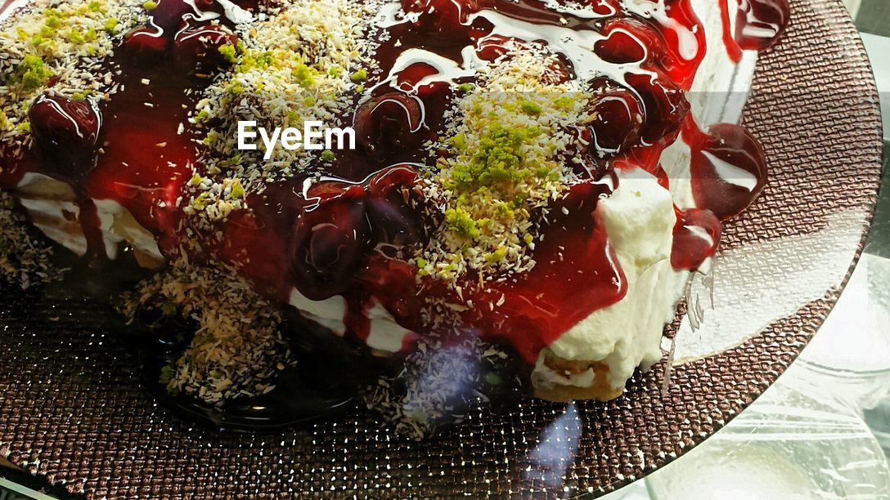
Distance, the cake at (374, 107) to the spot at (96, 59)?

around 3.4 inches

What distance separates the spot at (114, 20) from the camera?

around 17.4 inches

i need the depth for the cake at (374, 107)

around 15.9 inches

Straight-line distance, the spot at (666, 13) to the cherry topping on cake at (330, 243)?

around 5.1 inches

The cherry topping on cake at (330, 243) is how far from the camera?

around 15.1 inches

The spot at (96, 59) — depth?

around 17.1 inches

